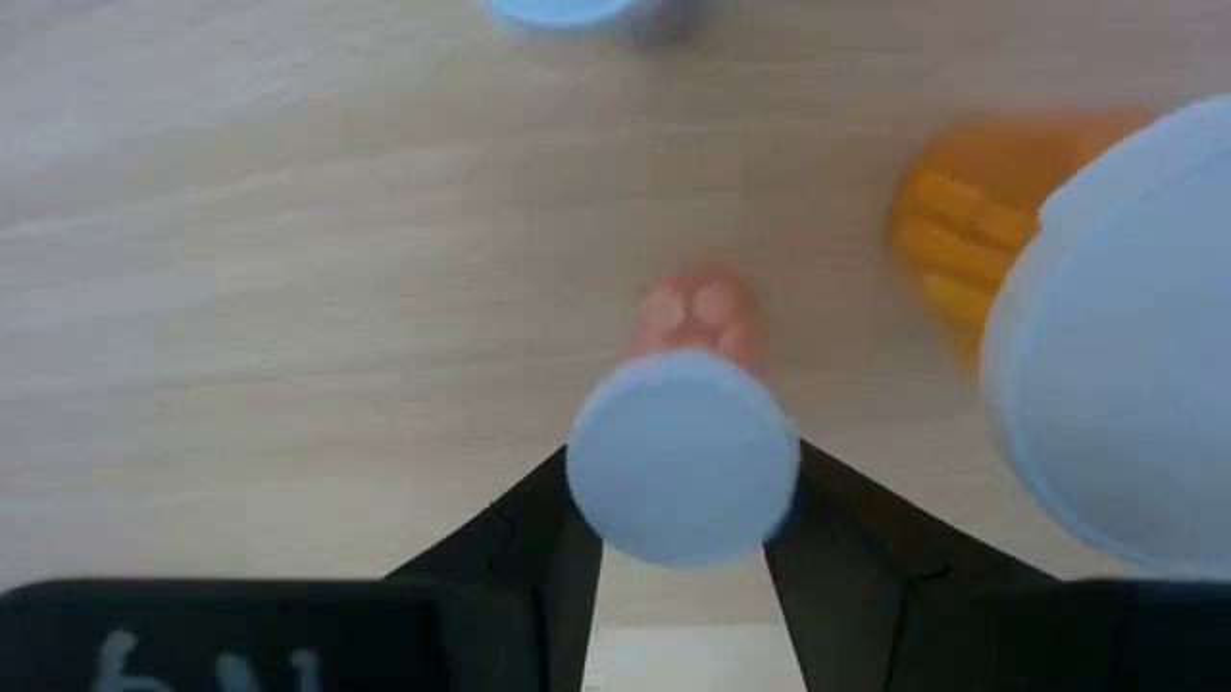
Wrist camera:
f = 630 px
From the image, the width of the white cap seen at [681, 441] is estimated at 1.0 inches.
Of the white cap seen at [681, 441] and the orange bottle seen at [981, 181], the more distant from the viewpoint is the orange bottle.
